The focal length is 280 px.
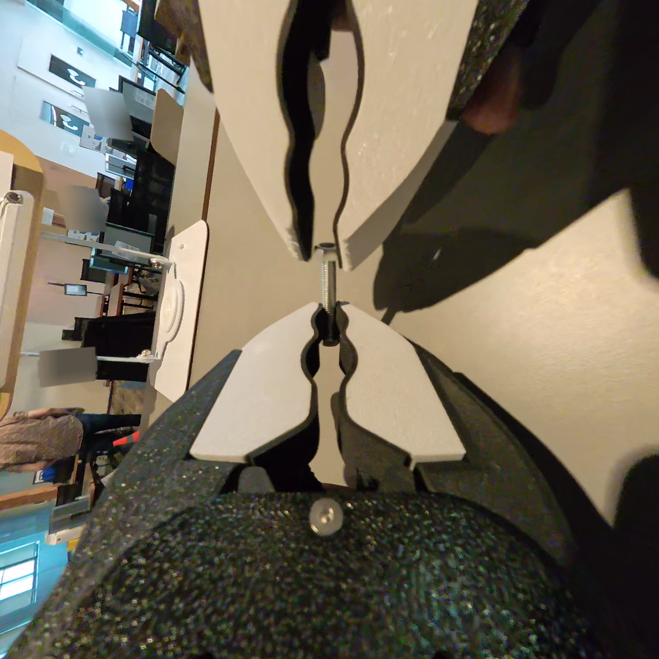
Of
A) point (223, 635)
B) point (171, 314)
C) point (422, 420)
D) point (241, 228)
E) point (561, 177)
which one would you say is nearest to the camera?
point (223, 635)

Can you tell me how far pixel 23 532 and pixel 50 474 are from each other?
1.20 m

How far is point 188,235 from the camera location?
37.0 centimetres

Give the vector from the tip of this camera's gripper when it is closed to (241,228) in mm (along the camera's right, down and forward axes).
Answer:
(-86, -89, 127)

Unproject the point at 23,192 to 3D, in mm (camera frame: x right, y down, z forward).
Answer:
(-330, -148, 299)

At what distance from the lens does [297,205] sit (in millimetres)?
91

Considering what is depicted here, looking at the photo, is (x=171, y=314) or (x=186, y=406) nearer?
(x=186, y=406)

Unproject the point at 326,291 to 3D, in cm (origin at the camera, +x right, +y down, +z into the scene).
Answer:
(-0.1, -1.7, 12.3)

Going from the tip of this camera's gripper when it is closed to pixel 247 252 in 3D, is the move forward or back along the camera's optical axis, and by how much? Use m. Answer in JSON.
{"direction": "forward", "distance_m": 0.111}

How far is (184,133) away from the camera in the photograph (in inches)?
18.11

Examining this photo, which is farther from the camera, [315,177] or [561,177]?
[315,177]

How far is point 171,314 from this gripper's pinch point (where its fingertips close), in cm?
30.0

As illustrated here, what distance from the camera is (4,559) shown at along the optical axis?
4.68 m

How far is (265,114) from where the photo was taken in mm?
77

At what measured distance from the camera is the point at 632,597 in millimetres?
75

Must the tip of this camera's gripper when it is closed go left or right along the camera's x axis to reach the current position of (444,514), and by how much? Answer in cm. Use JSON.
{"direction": "right", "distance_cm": 2.1}

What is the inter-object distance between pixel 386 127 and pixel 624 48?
0.09m

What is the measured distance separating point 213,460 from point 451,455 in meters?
0.06

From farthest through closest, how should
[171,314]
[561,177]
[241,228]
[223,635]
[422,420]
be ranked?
1. [171,314]
2. [241,228]
3. [561,177]
4. [422,420]
5. [223,635]

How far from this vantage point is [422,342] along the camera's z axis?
0.13 metres

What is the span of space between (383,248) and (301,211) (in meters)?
0.07

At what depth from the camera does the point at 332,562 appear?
4.5cm

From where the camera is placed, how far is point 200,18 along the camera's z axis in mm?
69

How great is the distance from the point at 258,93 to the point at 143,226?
271.4cm

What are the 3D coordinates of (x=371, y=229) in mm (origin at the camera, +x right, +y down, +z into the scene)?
(13, -32, 88)

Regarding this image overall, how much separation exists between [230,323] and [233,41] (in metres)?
0.21
